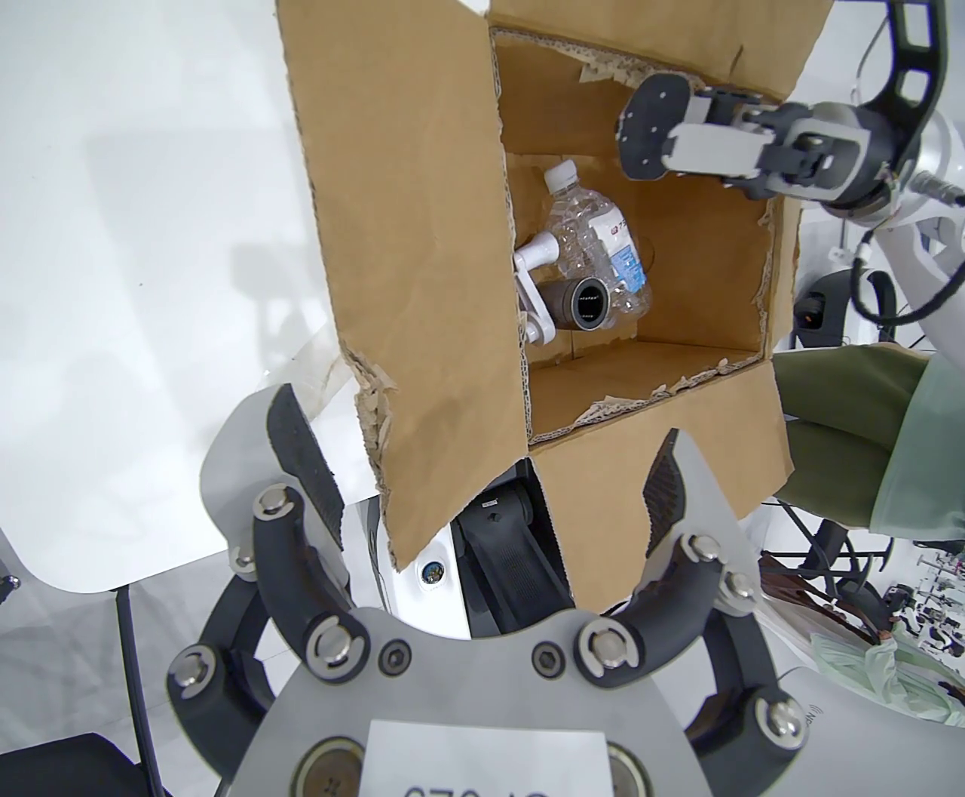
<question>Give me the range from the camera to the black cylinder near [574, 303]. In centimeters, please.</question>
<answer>From the viewpoint of this photo, the black cylinder near [574, 303] is 32.6 cm away.</answer>
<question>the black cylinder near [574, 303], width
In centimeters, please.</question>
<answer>Width-wise, the black cylinder near [574, 303] comes in at 5.6 cm.</answer>
